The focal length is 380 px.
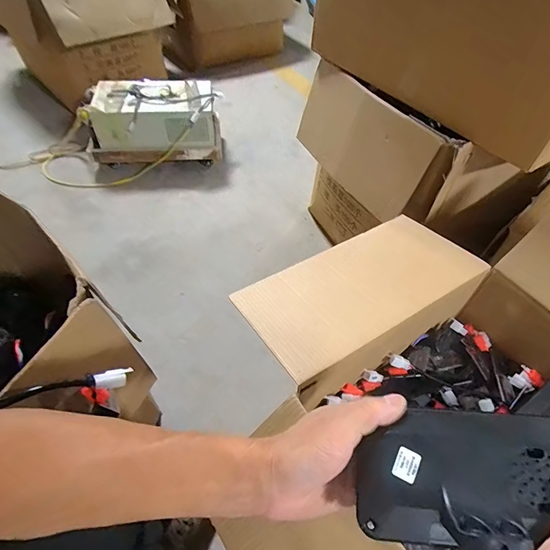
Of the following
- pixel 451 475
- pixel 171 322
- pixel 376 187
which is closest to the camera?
pixel 451 475

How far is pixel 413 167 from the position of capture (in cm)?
76.5

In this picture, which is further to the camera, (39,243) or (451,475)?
(39,243)

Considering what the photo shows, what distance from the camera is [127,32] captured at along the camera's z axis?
60.55 inches

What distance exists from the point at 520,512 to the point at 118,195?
1.50 meters

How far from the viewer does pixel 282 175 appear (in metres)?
1.42

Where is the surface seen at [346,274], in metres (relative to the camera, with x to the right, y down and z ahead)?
(0.132, -0.001, 0.688)

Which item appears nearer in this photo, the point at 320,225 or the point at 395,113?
the point at 395,113

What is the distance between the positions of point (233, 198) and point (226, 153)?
0.717ft

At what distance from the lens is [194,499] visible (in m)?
0.28

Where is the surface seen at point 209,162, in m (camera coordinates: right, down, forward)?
(-0.256, -0.442, 1.491)

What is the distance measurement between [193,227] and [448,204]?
0.88 m

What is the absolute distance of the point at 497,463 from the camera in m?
0.26

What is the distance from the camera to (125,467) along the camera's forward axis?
0.27 m

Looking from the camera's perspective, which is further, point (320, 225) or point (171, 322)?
point (320, 225)

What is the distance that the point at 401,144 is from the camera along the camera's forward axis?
2.532 ft

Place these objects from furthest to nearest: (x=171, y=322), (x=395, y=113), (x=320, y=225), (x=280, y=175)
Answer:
1. (x=280, y=175)
2. (x=320, y=225)
3. (x=171, y=322)
4. (x=395, y=113)

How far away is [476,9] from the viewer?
0.65 metres

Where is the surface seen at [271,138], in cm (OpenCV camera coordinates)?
(-1.1, -53.9, 149.0)

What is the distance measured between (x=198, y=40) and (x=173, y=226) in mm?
1161

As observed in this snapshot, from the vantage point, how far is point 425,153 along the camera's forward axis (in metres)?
0.73

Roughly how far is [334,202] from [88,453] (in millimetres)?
938

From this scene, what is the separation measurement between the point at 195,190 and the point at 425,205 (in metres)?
0.92
